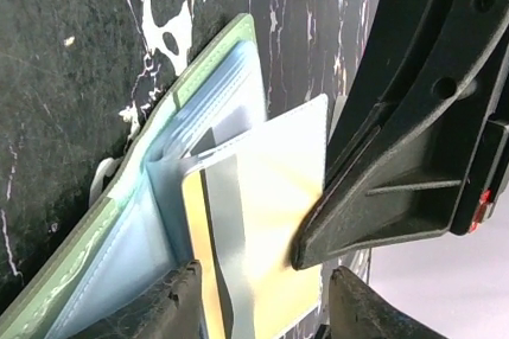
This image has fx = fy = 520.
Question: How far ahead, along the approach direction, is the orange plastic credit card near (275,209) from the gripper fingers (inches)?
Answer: 0.9 in

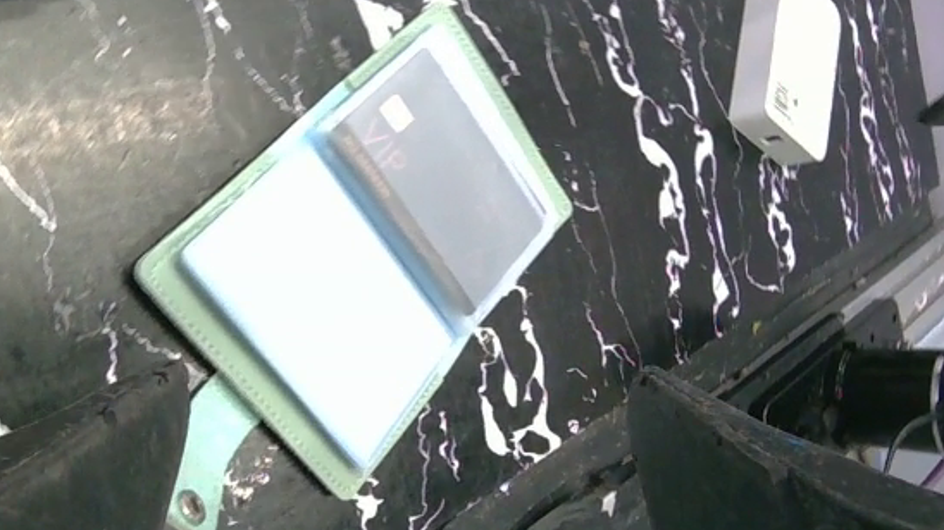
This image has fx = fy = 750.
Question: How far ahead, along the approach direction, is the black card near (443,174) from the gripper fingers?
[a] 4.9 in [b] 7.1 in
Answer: a

